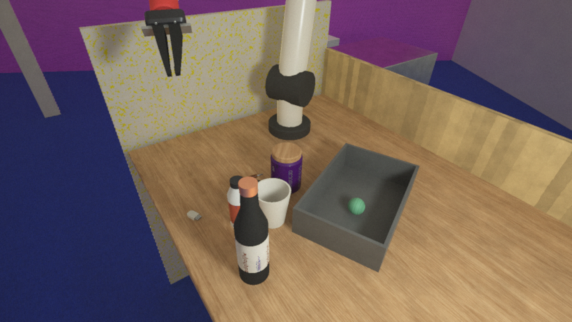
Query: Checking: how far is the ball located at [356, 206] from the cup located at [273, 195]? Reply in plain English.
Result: approx 19.5 cm
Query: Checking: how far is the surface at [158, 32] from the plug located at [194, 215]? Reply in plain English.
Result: approx 39.4 cm
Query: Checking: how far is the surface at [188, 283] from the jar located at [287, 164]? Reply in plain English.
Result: approx 95.7 cm
